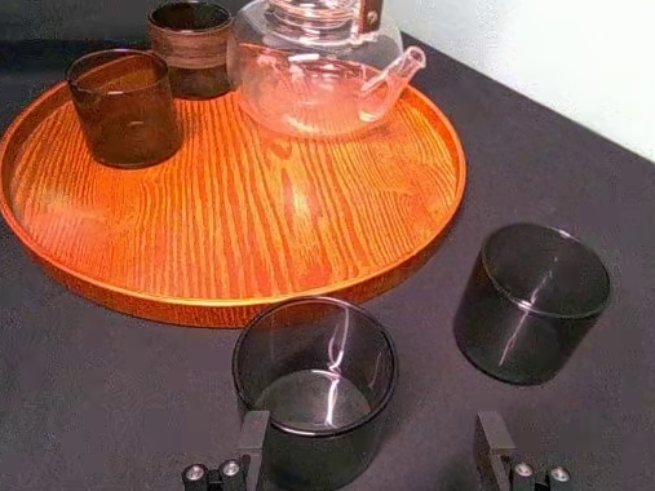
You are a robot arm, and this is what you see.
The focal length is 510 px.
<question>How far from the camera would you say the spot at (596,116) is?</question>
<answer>46.2 centimetres or so.</answer>
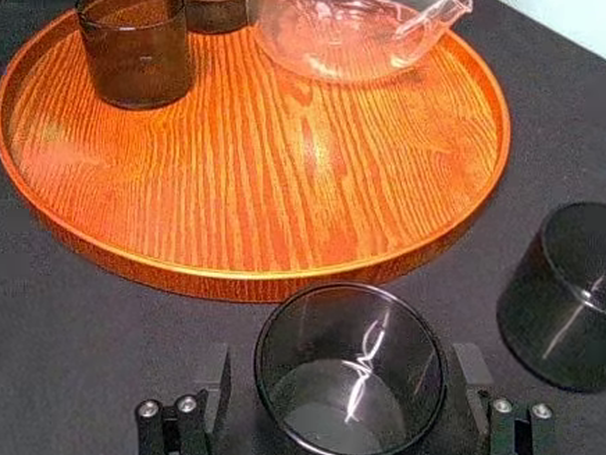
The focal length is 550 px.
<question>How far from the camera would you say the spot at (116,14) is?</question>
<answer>36.3 centimetres or so.</answer>
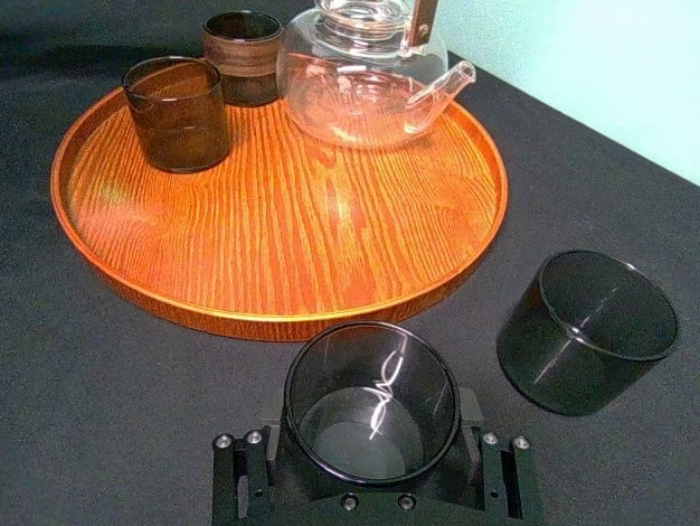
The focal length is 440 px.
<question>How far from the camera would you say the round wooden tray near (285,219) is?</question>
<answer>30.4 centimetres or so.</answer>
